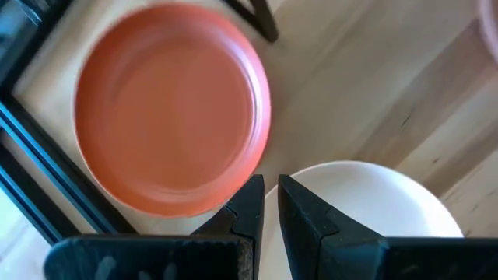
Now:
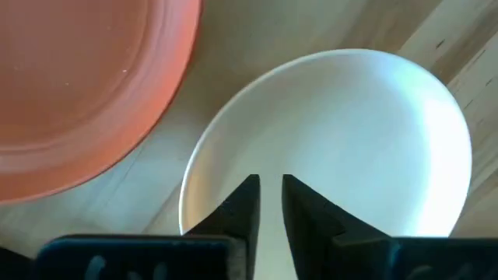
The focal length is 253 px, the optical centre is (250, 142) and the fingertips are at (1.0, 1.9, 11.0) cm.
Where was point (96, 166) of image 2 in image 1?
[208, 206]
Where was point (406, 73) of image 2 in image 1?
[399, 180]
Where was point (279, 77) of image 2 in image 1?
[307, 174]
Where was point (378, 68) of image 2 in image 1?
[377, 174]
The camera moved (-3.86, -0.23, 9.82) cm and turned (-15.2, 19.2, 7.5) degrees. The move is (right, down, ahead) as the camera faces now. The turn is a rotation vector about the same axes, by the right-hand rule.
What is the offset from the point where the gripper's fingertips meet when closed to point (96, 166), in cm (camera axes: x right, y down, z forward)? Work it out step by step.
Match in image 1: (208, 206)
Lens distortion: small
Corrected for the turn = (208, 206) rotated by (15.2, -19.2, -7.5) degrees = (121, 152)
Disparity in x = 121 - 96 = 25 px
Pixels from centre = 121 - 250 = -129 px
Depth = (focal length · move right - pixels from centre · move ahead) / disparity = (253 · (-3.86) - (-129) · 9.82) / 25 = (-976.58 - (-1266.78)) / 25 = 290.2 / 25 = 11.6 cm
Right of the camera = (x - centre x) · depth / focal length = (96 - 250) · 11.6 / 253 = -7.1 cm
Down from the camera = (y - centre y) · depth / focal length = (166 - 142) · 11.6 / 253 = 1.1 cm
From the fingertips = (right, down, depth) - fingertips = (-7.1, 1.1, 11.6) - (1.0, 1.9, 11.0) = (-8.1, -0.8, 0.6) cm
Between the fingers? no
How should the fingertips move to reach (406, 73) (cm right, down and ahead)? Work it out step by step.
Match in image 1: (399, 180)
Lens distortion: small
Corrected for the turn = (399, 180) rotated by (15.2, -19.2, -7.5) degrees = (300, 99)
Disparity in x = 300 - 406 = -106 px
Pixels from centre = 300 - 250 = 50 px
Depth = (focal length · move right - pixels from centre · move ahead) / disparity = (253 · (-3.86) - 50 · 9.82) / (-106) = (-976.58 - 491) / (-106) = -1467.58 / (-106) = 13.8 cm
Right of the camera = (x - centre x) · depth / focal length = (406 - 250) · 13.8 / 253 = 8.5 cm
Down from the camera = (y - centre y) · depth / focal length = (73 - 142) · 13.8 / 253 = -3.8 cm
From the fingertips = (right, down, depth) - fingertips = (8.5, -3.8, 13.8) - (1.0, 1.9, 11.0) = (7.5, -5.7, 2.8) cm
Between the fingers? no
